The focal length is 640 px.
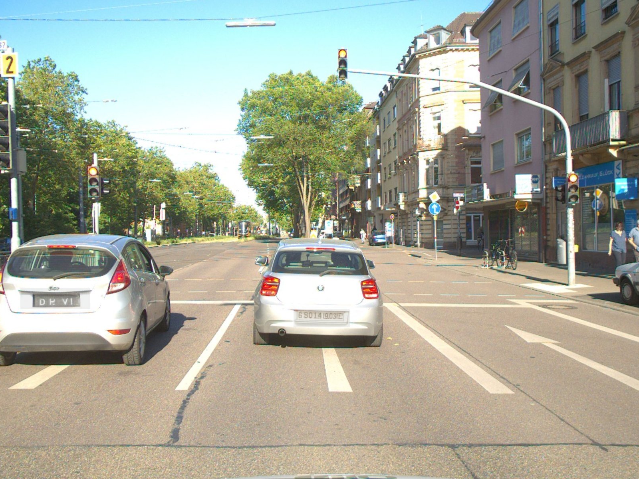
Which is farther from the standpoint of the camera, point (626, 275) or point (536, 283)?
point (536, 283)

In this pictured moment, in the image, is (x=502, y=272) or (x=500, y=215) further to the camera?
(x=500, y=215)

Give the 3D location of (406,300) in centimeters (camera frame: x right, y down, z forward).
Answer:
(196, 131, 1460)

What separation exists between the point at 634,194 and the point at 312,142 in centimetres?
4885

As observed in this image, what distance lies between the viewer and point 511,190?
33.7m

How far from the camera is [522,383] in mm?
6816

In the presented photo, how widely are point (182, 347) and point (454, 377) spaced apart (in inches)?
143

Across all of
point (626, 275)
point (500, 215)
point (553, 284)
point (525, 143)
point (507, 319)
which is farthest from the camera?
point (500, 215)

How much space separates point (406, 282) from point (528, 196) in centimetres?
1189

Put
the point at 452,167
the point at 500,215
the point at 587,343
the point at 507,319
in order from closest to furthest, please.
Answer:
1. the point at 587,343
2. the point at 507,319
3. the point at 500,215
4. the point at 452,167

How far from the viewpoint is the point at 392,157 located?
230ft

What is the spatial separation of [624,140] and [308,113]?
147 ft

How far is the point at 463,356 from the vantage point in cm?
829

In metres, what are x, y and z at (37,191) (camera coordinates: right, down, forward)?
(-30.94, -5.05, 70.32)

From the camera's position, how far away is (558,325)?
11.1 m

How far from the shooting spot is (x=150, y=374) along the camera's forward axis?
6899 millimetres

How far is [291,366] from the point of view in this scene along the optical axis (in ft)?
24.4

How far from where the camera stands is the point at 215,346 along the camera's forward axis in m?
8.64

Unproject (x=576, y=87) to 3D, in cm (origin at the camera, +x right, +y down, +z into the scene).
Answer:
(1030, -582, 2598)

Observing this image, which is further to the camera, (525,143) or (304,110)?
(304,110)

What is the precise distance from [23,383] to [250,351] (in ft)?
9.06

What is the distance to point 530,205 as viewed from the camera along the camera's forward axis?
30.7 m

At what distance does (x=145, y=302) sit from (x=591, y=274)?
1779cm
